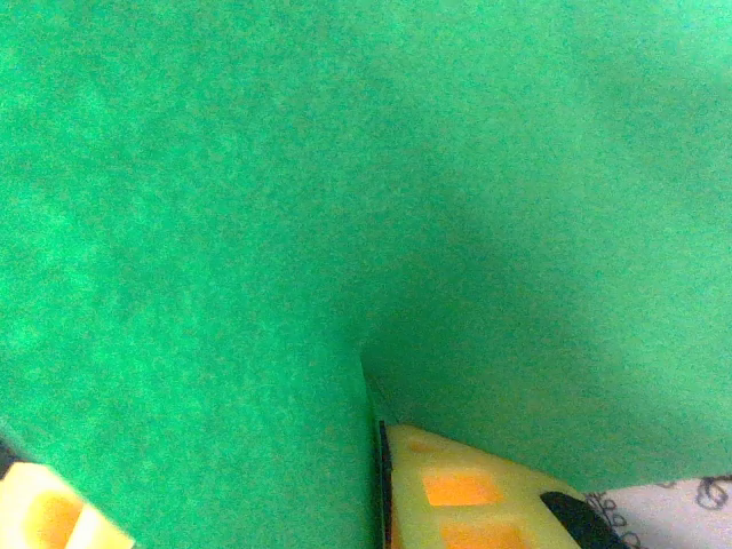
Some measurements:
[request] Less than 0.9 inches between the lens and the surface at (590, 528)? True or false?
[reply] false
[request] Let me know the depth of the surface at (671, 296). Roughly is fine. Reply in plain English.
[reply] From where the picture was taken, the surface at (671, 296) is about 2 inches away.
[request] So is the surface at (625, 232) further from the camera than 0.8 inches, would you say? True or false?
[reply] true
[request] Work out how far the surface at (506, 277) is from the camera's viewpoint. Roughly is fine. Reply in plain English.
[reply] In this image, the depth of the surface at (506, 277) is roughly 2 inches.
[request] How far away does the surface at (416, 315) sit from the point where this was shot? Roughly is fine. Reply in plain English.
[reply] The depth of the surface at (416, 315) is 3 inches.
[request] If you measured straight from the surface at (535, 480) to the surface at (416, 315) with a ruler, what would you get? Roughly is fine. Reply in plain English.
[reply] The estimated distance from the surface at (416, 315) to the surface at (535, 480) is 1 inch.
